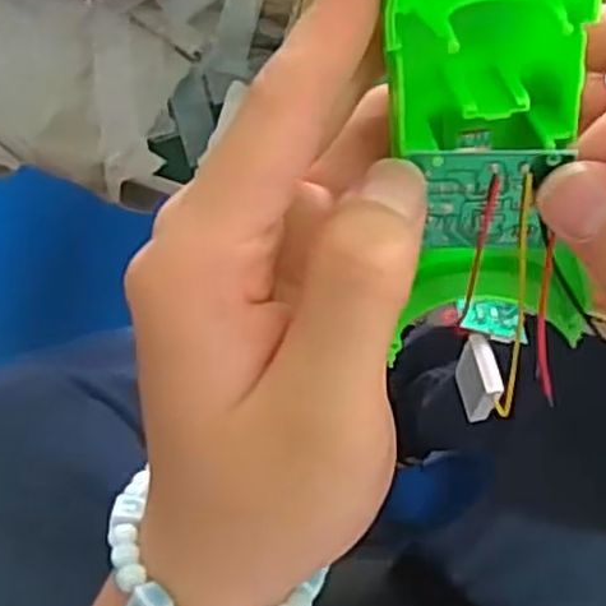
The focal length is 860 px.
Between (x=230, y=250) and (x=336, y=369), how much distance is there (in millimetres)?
29

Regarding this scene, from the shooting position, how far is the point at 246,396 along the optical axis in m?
0.16

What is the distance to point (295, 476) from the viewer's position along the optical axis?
168mm

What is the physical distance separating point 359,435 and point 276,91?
0.07 meters

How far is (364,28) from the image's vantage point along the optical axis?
6.27 inches

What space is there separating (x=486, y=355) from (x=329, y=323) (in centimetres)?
13.0

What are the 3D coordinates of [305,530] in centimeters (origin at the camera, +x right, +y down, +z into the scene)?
(0.1, 4.5, 17.6)

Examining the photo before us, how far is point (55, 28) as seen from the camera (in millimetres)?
401

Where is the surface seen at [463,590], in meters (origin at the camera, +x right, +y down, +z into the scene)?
(0.094, 0.166, 0.508)

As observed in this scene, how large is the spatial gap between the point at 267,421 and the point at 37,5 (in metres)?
0.31

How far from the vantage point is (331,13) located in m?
0.15

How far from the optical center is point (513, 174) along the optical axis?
0.18m

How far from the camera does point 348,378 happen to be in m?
0.16

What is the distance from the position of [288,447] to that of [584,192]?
78 millimetres

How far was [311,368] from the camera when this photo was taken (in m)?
0.16

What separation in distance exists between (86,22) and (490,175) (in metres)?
0.29

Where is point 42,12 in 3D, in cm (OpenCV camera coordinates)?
(-12.3, -13.8, 40.2)

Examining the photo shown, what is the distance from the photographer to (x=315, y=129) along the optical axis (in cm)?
15.9
